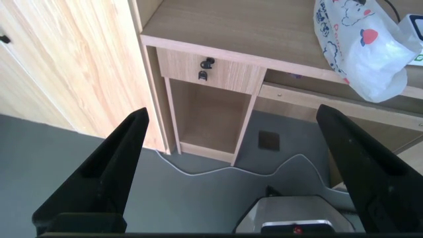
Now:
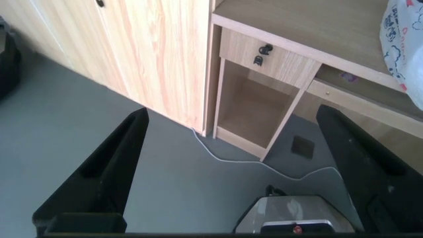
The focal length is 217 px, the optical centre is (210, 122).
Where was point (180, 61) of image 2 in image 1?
[121, 88]
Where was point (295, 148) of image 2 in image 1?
[262, 144]
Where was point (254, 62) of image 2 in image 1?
[199, 77]
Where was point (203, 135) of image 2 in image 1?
[168, 154]
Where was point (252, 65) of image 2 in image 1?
[198, 80]
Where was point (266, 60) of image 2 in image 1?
[210, 73]
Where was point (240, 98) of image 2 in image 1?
[197, 107]
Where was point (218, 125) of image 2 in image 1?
[180, 141]
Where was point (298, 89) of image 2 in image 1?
[250, 95]
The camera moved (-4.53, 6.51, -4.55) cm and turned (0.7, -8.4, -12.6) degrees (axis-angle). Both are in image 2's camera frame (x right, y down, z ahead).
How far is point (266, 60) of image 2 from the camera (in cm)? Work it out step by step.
Match in image 1: (210, 73)
Lens distortion: small
With the camera's turn undone = (210, 73) rotated by (-0.7, 8.4, 12.6) degrees = (252, 80)
Disparity in y = 80 - 60 = 20 px
Pixels from centre = 80 - 122 = -42 px
Depth = (focal length * move down - pixels from centre * move ahead) / disparity = (217 * 6.51 - (-42) * (-4.55)) / 20 = (1412.67 - 191.1) / 20 = 1221.57 / 20 = 61.1 cm
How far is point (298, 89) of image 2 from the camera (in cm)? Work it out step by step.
Match in image 1: (250, 95)
Lens distortion: small
With the camera's turn undone = (250, 95) rotated by (-0.7, 8.4, 12.6) degrees = (289, 110)
Disparity in y = 110 - 89 = 21 px
Pixels from centre = 110 - 122 = -12 px
Depth = (focal length * move down - pixels from centre * move ahead) / disparity = (217 * 6.51 - (-12) * (-4.55)) / 21 = (1412.67 - 54.6) / 21 = 1358.07 / 21 = 64.7 cm
